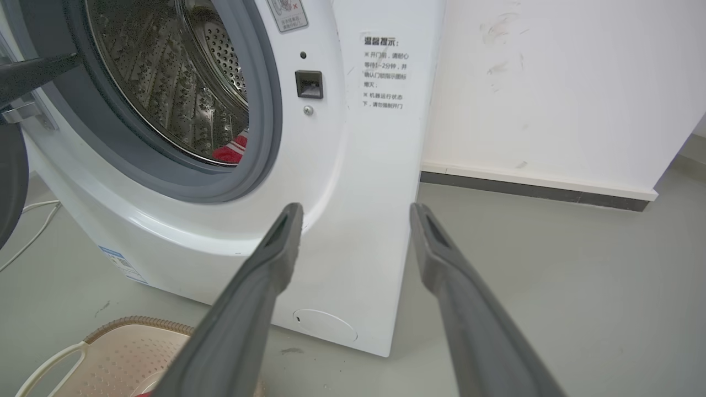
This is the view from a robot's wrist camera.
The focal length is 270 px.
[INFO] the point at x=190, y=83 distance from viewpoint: 63.1 cm
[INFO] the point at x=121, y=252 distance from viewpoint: 51.6 cm
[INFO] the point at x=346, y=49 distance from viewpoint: 18.2 cm
